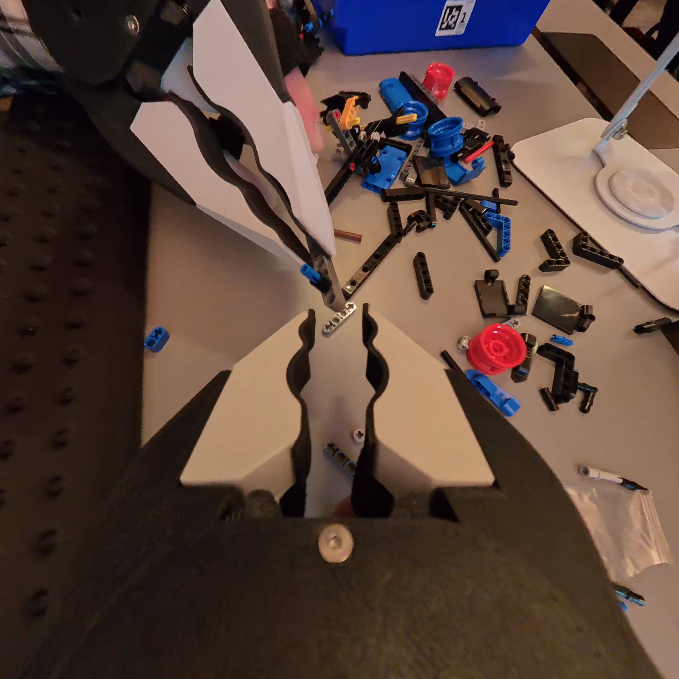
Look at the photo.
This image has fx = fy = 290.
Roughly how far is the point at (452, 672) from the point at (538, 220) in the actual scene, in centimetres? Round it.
33 cm

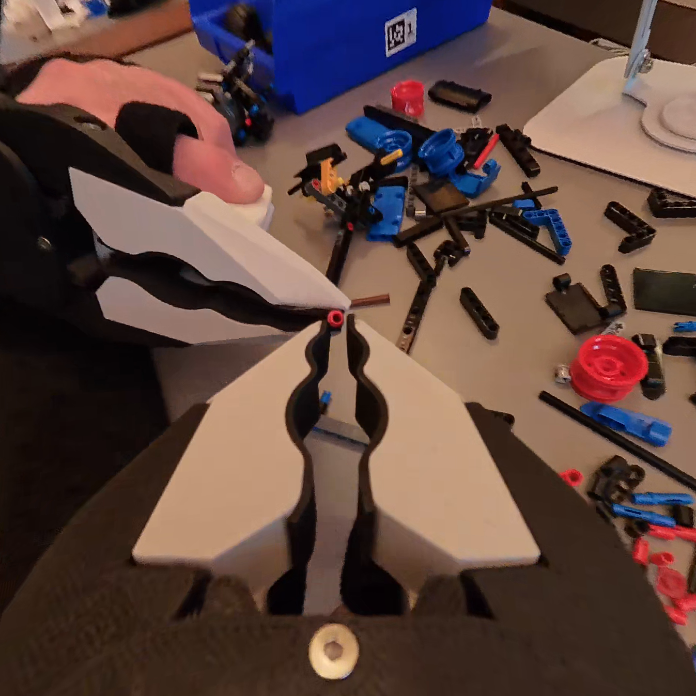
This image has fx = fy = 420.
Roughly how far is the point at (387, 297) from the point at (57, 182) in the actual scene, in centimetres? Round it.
19 cm

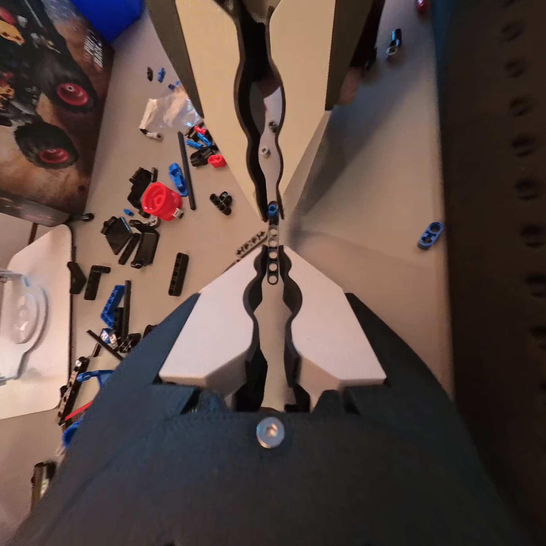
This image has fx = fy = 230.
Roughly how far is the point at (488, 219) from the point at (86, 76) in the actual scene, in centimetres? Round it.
46 cm

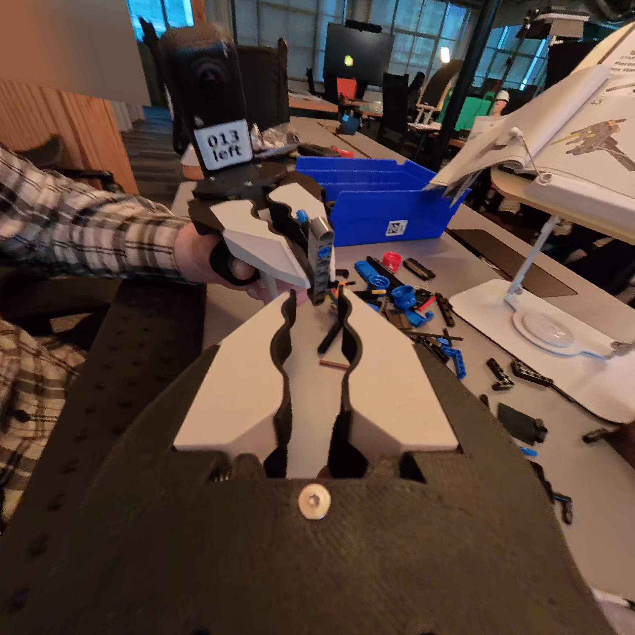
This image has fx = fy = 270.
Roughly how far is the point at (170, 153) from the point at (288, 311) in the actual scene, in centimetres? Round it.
427 cm

